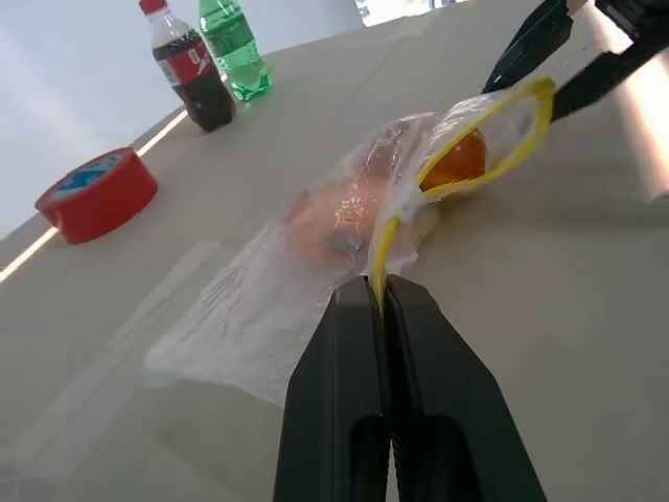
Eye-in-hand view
Of the spot at pixel (366, 66) and the spot at pixel (119, 172), the lower depth value goes to the spot at pixel (119, 172).
The distance between the camera and the spot at pixel (614, 80) comes out to 18.7 cm.
When the spot at pixel (206, 269) and the spot at pixel (174, 47) are compared by distance to the camera, the closer is the spot at pixel (206, 269).
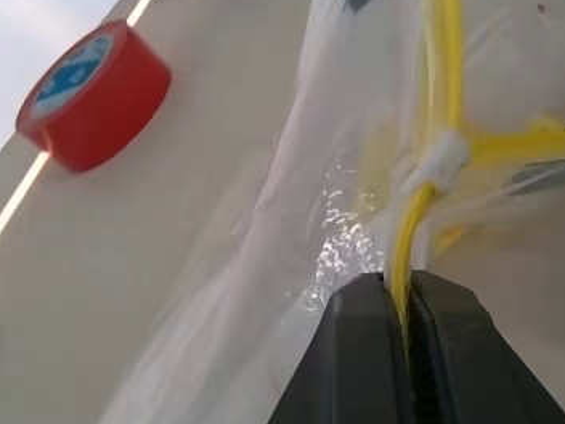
The distance between the camera and the spot at pixel (477, 305) comes out to 7.9 cm.
When the spot at pixel (491, 366) and the spot at pixel (438, 190) are compared by distance to the camera, the closer is the spot at pixel (491, 366).
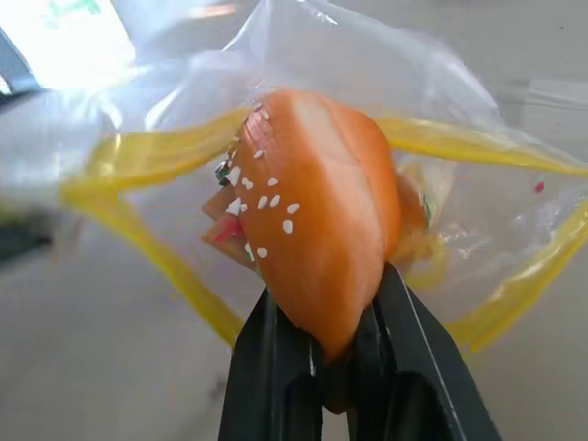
The distance between the camera and the orange snack located at (317, 247) comes out to 6.0 cm.
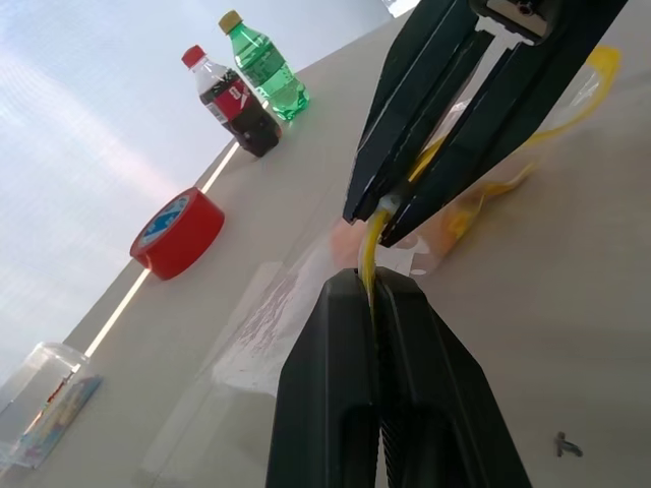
The distance between the camera and the yellow strip located at (370, 247) comes out to 8.4 cm.
